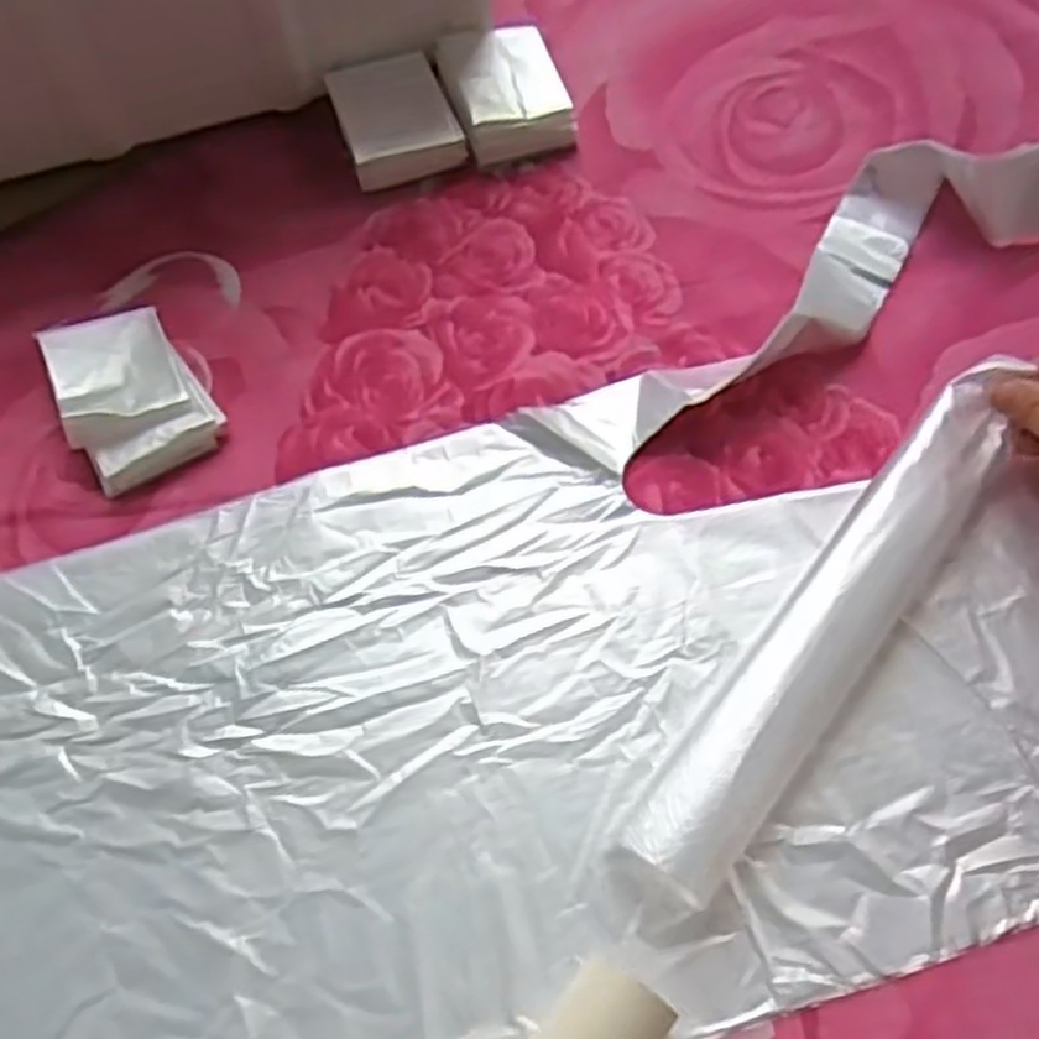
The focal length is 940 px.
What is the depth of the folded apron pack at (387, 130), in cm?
58.1
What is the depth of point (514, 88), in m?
0.569
